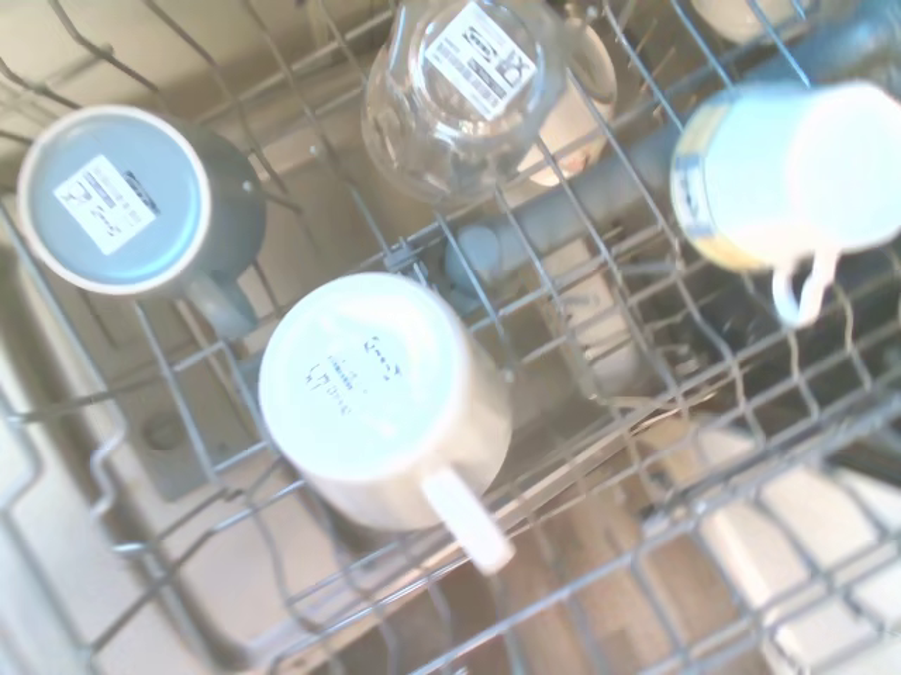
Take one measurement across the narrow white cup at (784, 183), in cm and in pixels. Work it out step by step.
Actual size ≈ 10.7 cm
Endpoints: (784, 83), (784, 324)
Size in pixels = 324 - 83 = 241 px
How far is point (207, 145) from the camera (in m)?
0.359
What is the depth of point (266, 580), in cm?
63.3
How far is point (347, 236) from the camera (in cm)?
59.3
